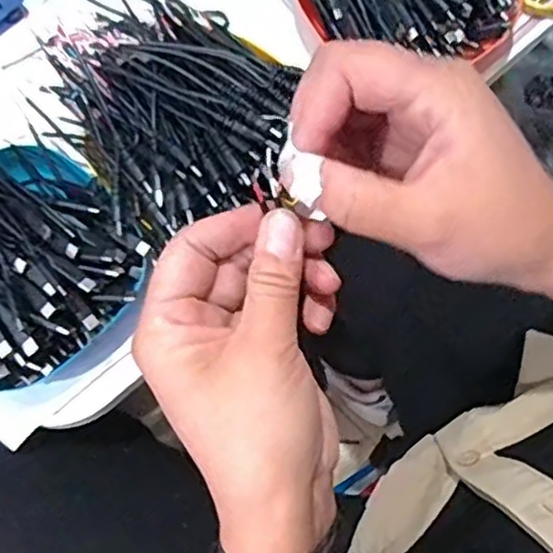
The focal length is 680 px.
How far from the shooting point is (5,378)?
0.390m

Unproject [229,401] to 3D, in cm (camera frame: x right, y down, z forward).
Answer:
(-1.7, 4.6, 24.6)

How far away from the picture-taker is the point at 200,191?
39.8 cm

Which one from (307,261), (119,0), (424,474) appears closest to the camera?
(307,261)

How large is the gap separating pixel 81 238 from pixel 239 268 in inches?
6.28

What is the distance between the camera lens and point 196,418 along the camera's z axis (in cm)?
25.1

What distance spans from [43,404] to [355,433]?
0.559m

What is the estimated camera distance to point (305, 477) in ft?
0.821

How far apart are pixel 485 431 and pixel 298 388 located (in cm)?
16.5

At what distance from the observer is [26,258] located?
394 mm

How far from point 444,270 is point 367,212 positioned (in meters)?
0.040

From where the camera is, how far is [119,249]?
416mm

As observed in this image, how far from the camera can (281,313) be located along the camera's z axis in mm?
254

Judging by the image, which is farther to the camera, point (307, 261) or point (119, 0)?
point (119, 0)

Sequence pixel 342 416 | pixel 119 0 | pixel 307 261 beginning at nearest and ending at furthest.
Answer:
pixel 307 261
pixel 119 0
pixel 342 416

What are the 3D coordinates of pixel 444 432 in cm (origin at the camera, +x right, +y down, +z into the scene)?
(10.1, 9.4, 39.6)

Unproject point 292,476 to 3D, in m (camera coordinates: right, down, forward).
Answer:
(0.006, 0.074, 0.245)

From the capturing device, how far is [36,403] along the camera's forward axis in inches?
16.48

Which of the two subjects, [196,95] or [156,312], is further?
[196,95]

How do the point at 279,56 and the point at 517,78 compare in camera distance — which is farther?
the point at 517,78

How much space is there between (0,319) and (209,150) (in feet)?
0.481

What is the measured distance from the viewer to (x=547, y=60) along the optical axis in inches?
31.55

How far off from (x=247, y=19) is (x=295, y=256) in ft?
1.017
